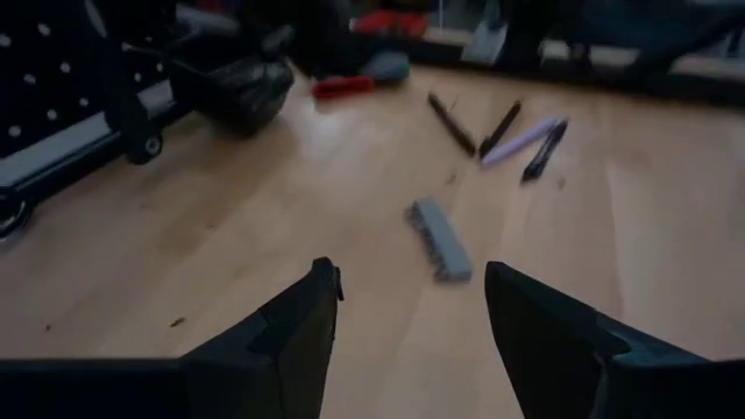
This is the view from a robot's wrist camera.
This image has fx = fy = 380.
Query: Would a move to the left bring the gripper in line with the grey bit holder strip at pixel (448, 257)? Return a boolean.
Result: False
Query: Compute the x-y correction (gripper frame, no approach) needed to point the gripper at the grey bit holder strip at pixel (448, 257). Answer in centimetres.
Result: right: 4.3, down: 6.9
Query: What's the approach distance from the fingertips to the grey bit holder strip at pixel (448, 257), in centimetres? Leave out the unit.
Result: 15.0
